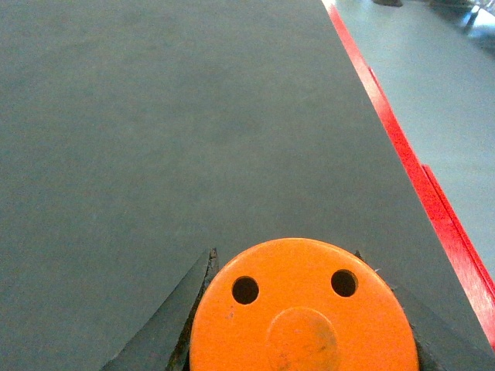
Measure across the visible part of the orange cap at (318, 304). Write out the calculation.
Actual size ≈ 4.3 cm
Endpoints: (199, 304), (399, 304)
Size in the image = 399 - 199 = 200 px
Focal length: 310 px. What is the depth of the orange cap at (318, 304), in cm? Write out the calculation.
Distance from the camera = focal length × actual size / size in the image = 310 × 4.3 / 200 = 6.7 cm
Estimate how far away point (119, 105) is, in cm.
43.6
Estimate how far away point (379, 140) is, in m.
0.445
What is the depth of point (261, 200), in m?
0.342
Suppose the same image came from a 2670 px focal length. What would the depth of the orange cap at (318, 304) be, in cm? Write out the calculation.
Distance from the camera = focal length × actual size / size in the image = 2670 × 4.3 / 200 = 57.4 cm
